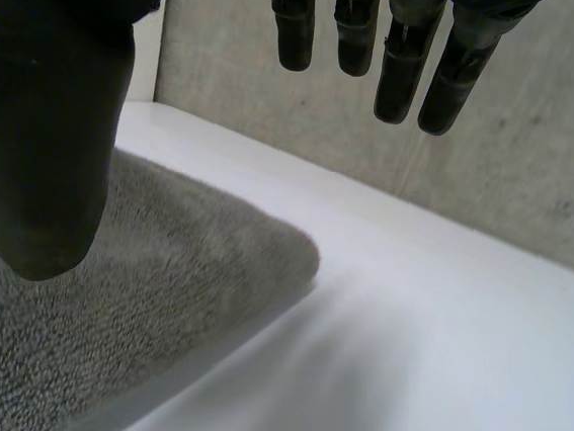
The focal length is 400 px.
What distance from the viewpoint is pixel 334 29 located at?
64.0cm

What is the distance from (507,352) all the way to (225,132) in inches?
24.12

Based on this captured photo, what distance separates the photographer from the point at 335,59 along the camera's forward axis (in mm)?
648

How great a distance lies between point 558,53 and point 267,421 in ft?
1.816

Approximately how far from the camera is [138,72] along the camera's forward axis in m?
0.817

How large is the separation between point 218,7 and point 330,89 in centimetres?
28.7

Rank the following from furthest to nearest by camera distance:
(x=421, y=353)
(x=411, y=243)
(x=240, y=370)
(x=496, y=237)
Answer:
1. (x=496, y=237)
2. (x=411, y=243)
3. (x=421, y=353)
4. (x=240, y=370)

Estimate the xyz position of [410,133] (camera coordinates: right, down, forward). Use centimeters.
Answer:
(18.7, -12.6, 61.2)

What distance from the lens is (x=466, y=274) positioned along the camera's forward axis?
1.383ft

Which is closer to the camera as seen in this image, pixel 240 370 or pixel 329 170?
pixel 240 370

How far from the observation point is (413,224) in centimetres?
53.7

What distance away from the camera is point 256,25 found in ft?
2.338

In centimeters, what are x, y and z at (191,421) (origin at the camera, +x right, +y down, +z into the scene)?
(-4.2, 9.2, 17.5)

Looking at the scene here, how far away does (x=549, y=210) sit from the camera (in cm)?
53.9

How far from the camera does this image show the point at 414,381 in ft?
0.798

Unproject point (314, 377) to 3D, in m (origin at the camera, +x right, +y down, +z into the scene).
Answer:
(0.015, 0.091, 0.222)

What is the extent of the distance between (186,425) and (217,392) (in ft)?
0.079

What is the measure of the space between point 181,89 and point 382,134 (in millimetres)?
445

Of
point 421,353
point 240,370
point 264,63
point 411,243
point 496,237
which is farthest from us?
point 264,63

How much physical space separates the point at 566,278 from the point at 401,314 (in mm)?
300

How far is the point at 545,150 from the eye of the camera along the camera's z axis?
1.730 ft

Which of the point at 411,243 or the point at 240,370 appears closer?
the point at 240,370

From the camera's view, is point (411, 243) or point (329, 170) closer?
point (411, 243)
